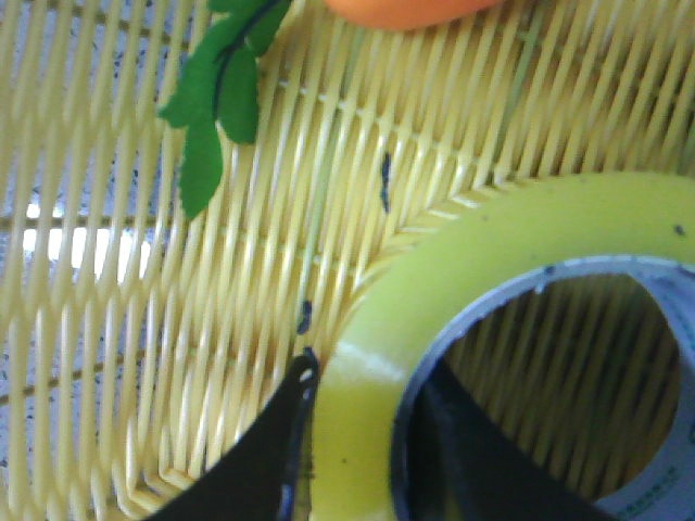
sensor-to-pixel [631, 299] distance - 14.5 centimeters
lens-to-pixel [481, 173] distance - 14.5 centimeters
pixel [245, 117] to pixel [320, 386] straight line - 7.8 centimeters
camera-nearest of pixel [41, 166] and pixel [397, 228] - pixel [41, 166]
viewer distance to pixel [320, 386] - 9.8 centimeters
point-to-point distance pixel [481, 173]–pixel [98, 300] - 10.4 centimeters
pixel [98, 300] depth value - 13.2 centimeters
